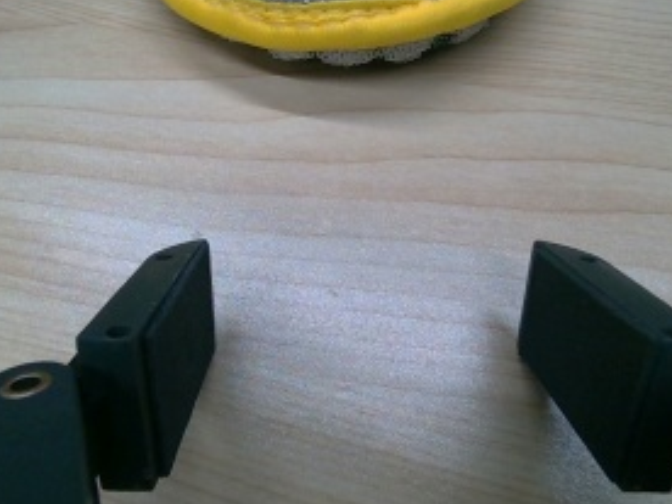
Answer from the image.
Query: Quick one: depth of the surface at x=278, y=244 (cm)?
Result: 11.8 cm
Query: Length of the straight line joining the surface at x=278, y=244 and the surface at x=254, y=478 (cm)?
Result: 4.9 cm
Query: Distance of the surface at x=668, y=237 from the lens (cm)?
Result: 12.1 cm
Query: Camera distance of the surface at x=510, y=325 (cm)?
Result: 10.9 cm
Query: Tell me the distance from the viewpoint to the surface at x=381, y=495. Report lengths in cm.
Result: 9.3 cm
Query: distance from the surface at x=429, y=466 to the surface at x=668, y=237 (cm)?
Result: 7.6 cm
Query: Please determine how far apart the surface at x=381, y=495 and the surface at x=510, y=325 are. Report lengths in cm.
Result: 4.3 cm
